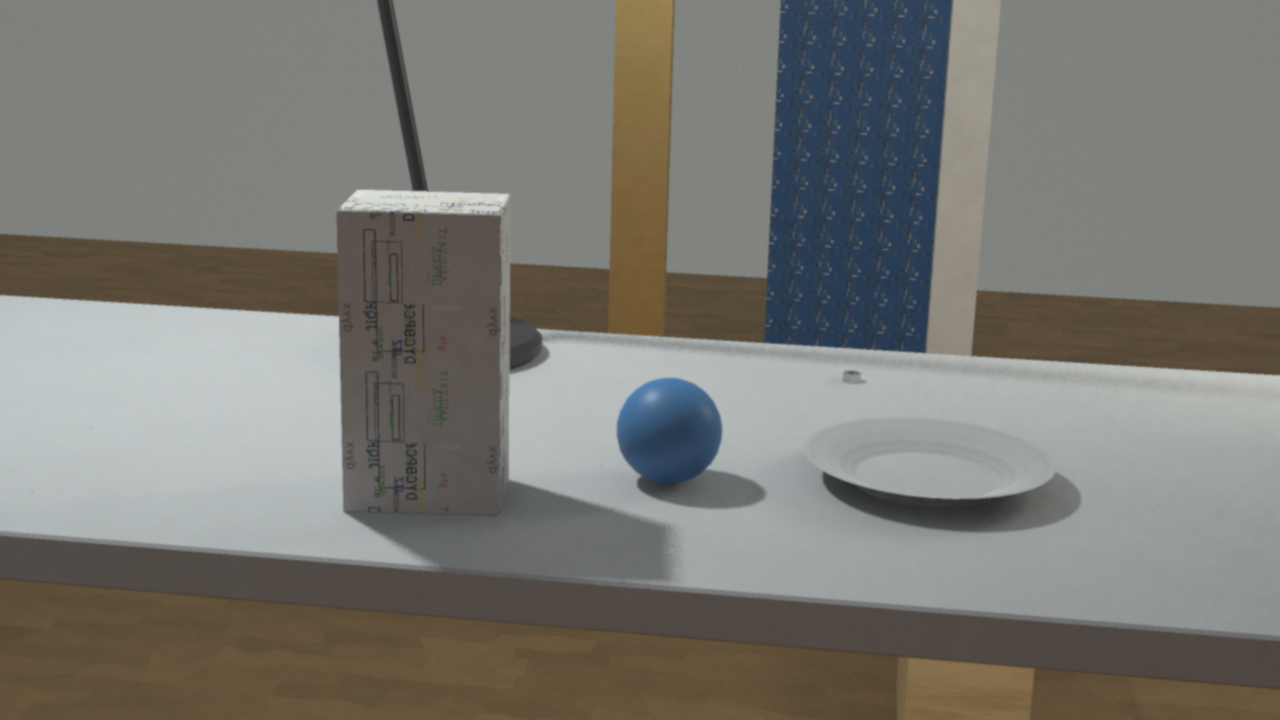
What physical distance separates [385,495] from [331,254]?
16.419ft

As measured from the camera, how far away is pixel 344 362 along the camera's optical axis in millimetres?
967

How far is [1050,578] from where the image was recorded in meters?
0.924

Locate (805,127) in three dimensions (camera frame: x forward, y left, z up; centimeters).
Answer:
(408.4, -40.4, 56.8)

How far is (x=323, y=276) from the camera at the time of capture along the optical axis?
5.555 meters

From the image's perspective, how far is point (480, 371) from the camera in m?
0.968

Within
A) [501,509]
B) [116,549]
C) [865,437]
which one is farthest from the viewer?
[865,437]

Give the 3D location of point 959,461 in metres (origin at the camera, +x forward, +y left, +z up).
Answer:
(1.099, -0.210, -0.067)

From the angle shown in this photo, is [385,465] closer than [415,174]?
Yes

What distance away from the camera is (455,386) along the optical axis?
3.184 feet

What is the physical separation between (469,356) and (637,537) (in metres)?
0.143

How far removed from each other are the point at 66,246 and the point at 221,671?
351.5cm

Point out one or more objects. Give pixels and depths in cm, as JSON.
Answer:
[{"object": "ball", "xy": [669, 430], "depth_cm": 101.8}]

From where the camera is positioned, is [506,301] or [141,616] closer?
[506,301]

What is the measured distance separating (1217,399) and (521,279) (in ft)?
14.477

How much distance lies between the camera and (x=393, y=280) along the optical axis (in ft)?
3.129

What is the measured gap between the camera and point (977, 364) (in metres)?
1.344

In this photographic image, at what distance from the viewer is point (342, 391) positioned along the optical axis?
0.972 meters
